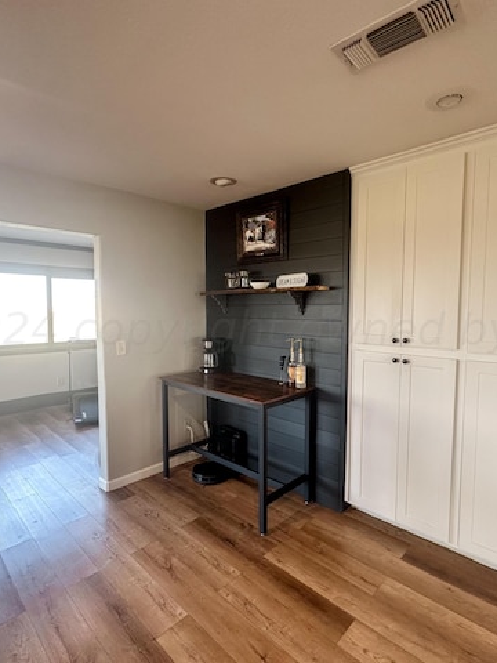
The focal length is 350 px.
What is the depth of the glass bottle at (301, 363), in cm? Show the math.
Edge pixels: (302, 338), (299, 388)
True size ≈ 37.3 cm
Size in the image = √((302 − 299)² + (388 − 338)²) = 50 px
Distance from the camera = focal length × true size ÷ size in the image = 350 × 37.3 ÷ 50 = 261.1 cm
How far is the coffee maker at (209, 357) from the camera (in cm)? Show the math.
Edge pixels: (210, 337), (210, 371)
True size ≈ 31.9 cm
Size in the image = 371 − 337 = 34 px
Distance from the camera = focal length × true size ÷ size in the image = 350 × 31.9 ÷ 34 = 328.4 cm
